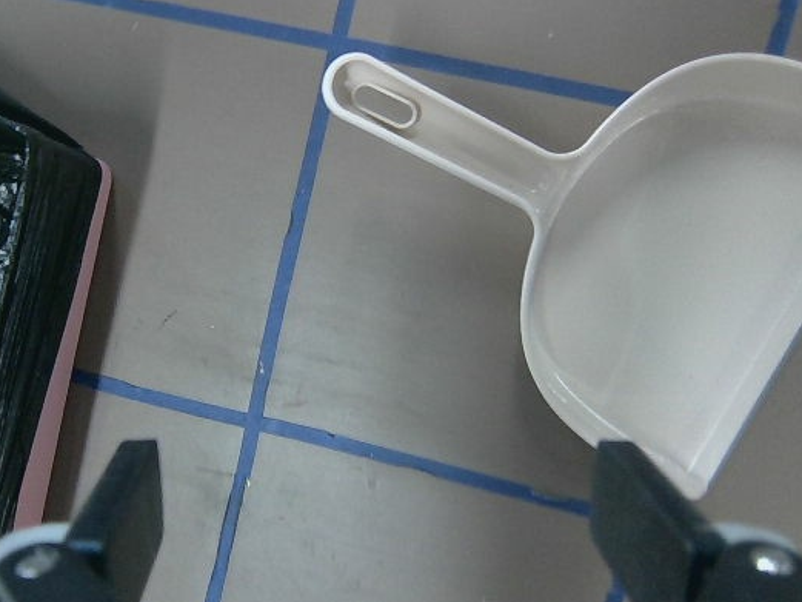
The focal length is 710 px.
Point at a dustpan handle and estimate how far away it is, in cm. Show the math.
Location: (365, 93)
Endpoints: (327, 72), (555, 191)
Apparent size = sqrt((555 - 327)**2 + (191 - 72)**2) = 257 px
Real size ~ 14.6 cm
Distance = focal length * real size / apparent size = 710 * 14.6 / 257 = 40.3 cm
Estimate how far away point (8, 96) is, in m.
0.446
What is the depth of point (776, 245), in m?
0.400
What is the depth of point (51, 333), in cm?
43.6
